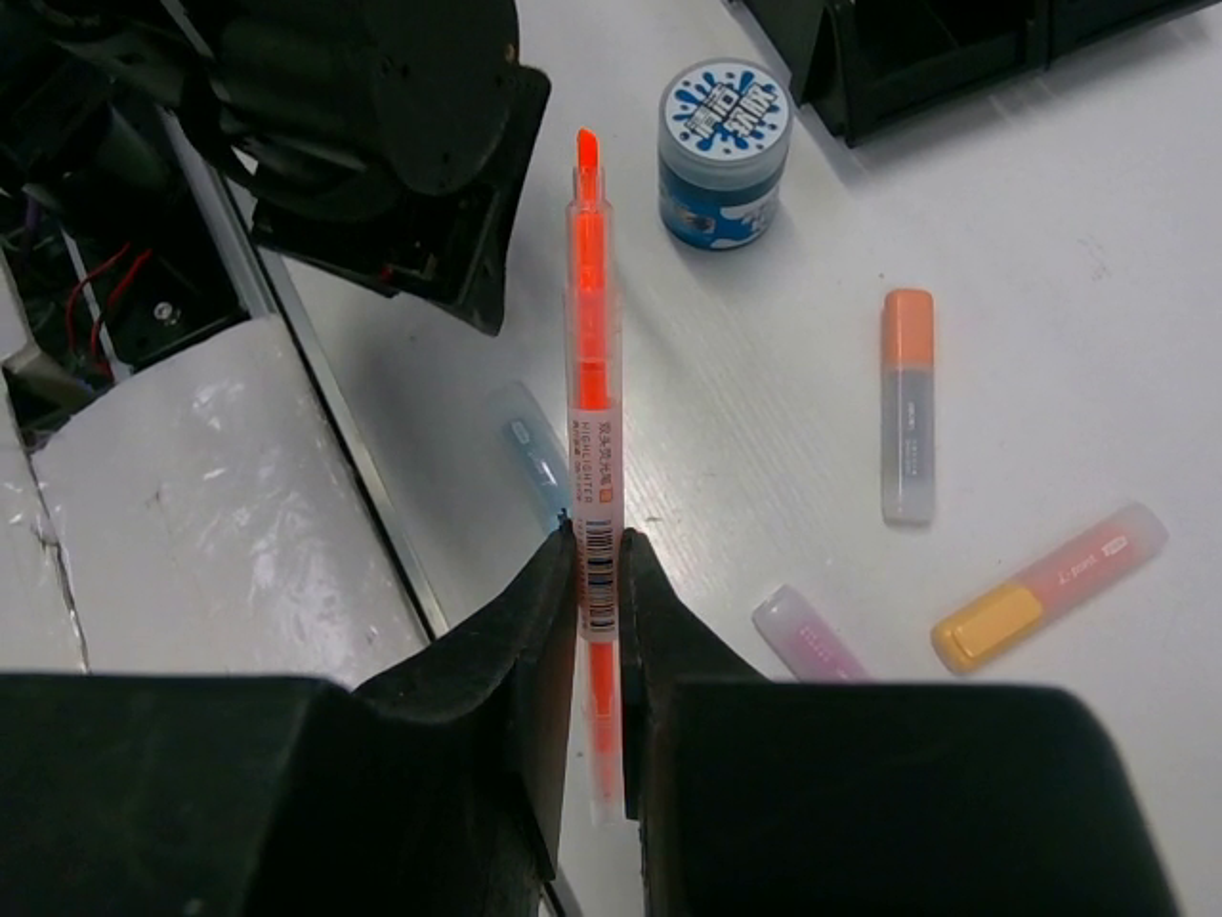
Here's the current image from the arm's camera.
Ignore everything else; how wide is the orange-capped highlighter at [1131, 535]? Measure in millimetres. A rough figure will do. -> approximately 24 millimeters
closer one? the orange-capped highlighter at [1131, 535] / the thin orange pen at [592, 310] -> the thin orange pen
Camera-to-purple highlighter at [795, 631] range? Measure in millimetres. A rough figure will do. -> approximately 336 millimeters
